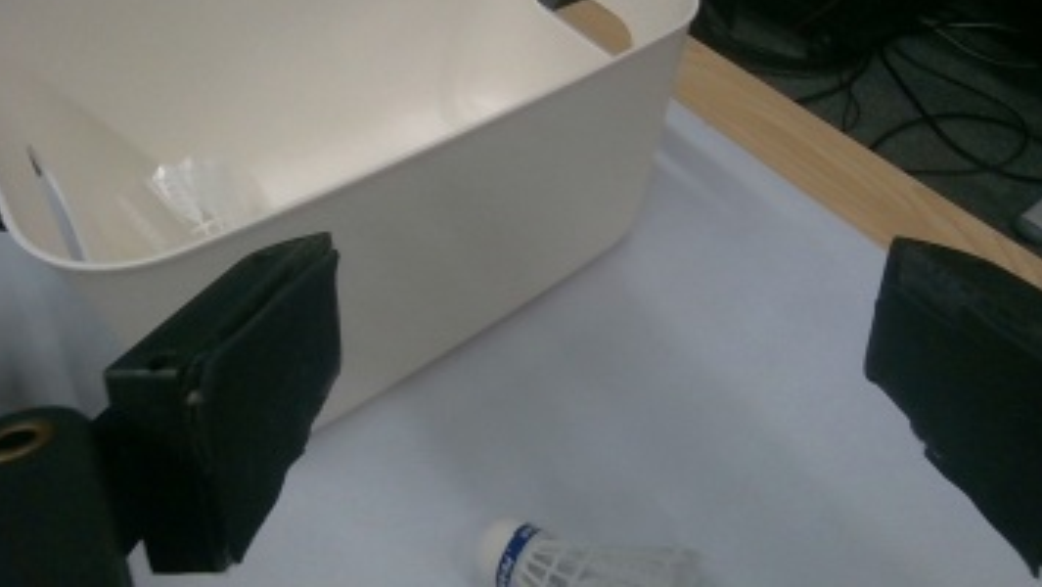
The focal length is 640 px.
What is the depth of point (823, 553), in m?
0.26
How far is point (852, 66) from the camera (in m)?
1.59
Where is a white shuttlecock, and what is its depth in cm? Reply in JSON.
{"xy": [529, 559], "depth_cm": 23.1}
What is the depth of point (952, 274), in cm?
7.5
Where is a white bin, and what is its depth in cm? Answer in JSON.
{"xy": [312, 45], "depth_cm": 35.2}
